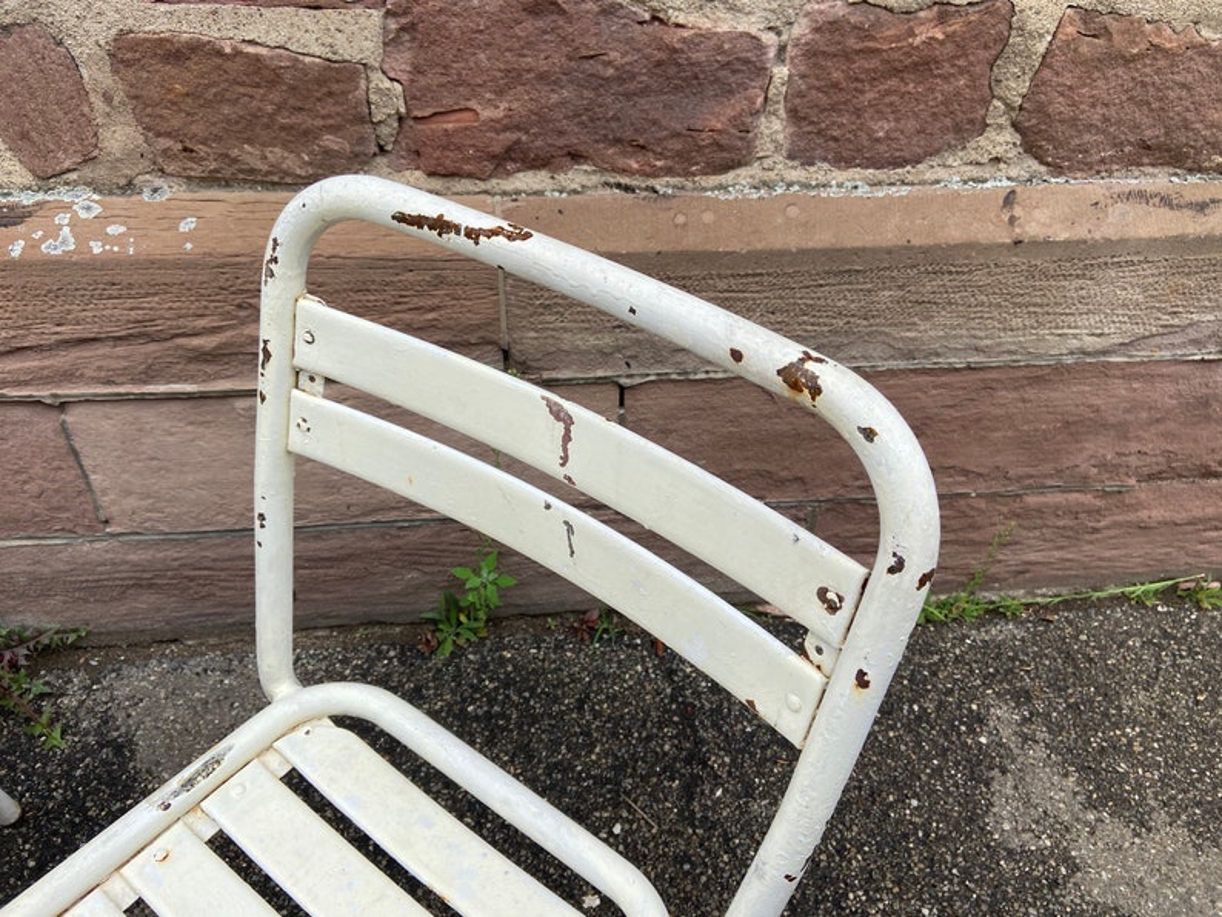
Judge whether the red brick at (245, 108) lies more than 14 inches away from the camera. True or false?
True

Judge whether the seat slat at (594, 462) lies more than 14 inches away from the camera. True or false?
True

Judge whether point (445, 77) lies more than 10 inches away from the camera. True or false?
True

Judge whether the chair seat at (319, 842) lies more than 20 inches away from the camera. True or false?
True

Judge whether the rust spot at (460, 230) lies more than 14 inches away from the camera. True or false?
True

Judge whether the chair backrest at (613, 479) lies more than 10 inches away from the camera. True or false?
True

